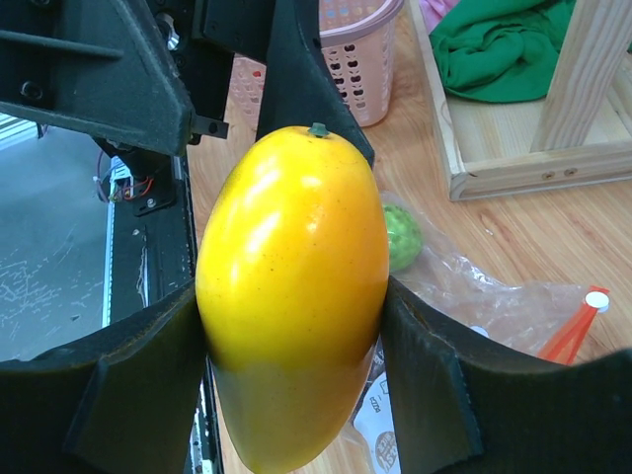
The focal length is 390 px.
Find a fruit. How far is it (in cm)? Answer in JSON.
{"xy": [292, 276], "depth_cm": 10.0}
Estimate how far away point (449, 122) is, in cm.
47.7
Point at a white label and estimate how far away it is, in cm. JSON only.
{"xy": [373, 419], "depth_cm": 29.3}
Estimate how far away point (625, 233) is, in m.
0.40
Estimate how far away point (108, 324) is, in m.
0.50
